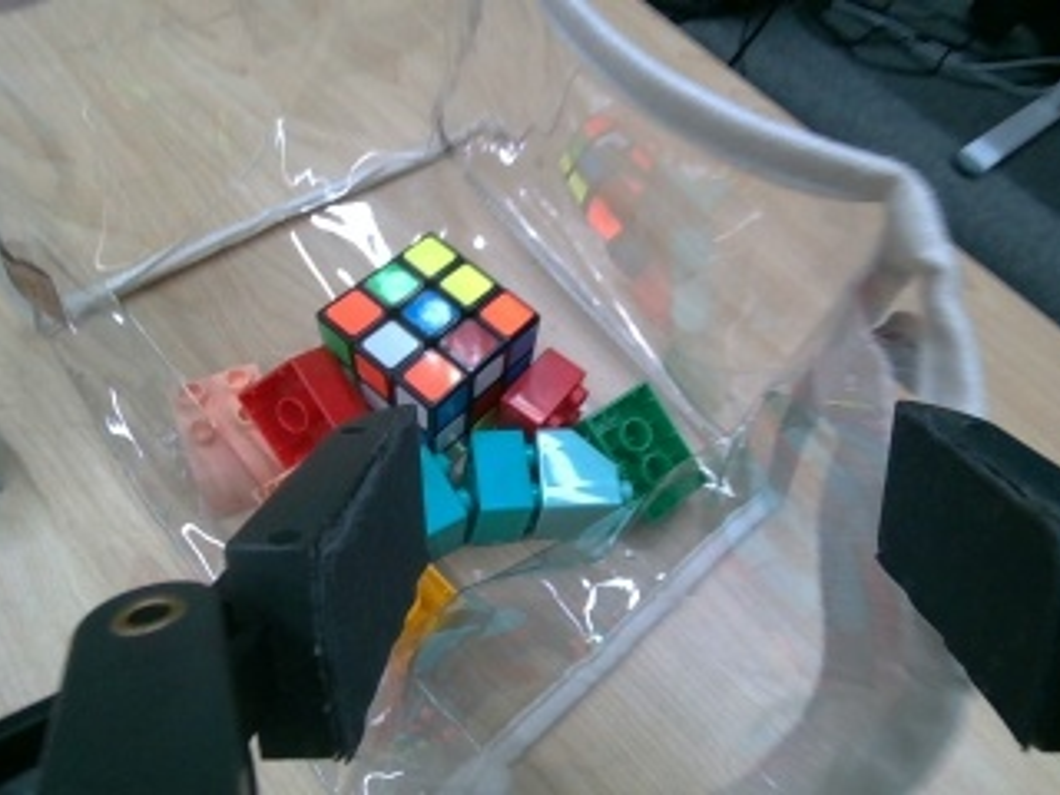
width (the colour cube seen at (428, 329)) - 61mm.
